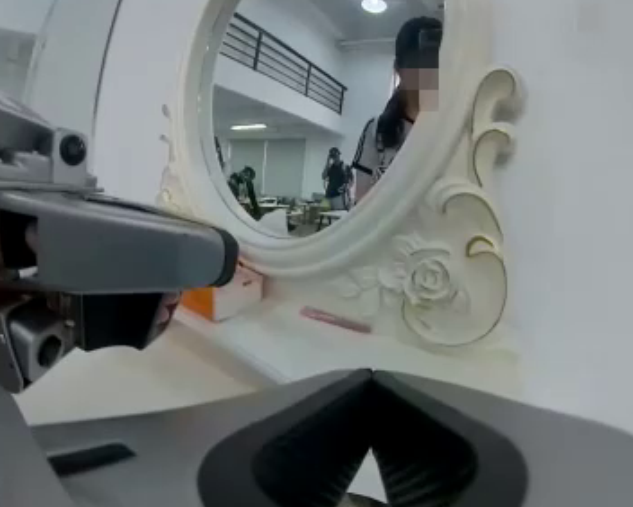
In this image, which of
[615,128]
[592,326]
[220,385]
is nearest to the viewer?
[615,128]

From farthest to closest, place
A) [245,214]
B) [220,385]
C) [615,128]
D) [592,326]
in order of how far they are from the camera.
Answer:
[245,214], [220,385], [592,326], [615,128]

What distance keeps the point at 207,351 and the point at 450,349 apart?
356 millimetres

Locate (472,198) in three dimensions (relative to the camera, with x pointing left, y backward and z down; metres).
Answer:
(-0.150, -0.230, -0.053)

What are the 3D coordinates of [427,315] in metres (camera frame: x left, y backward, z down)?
(-0.121, -0.282, 0.072)

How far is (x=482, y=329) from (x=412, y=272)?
0.099 meters

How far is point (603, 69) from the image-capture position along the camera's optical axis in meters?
0.139

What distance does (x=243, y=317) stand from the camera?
36.9cm

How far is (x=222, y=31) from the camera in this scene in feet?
1.394

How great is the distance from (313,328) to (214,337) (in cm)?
12.2

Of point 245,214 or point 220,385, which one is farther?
point 245,214

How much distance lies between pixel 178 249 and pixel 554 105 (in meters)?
0.328

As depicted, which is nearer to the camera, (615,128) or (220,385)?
(615,128)

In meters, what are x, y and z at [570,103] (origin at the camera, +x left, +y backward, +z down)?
(-0.247, -0.169, -0.150)

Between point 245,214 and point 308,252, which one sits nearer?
point 308,252

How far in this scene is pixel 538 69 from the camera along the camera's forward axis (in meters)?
0.177

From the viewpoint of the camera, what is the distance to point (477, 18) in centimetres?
17.8

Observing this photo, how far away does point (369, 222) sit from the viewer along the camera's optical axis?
0.291m

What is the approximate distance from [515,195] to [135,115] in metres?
0.810

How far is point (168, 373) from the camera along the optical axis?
371 mm

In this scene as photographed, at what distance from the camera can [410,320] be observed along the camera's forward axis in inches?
11.57

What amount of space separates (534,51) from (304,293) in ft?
1.343

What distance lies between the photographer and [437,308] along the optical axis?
0.886ft
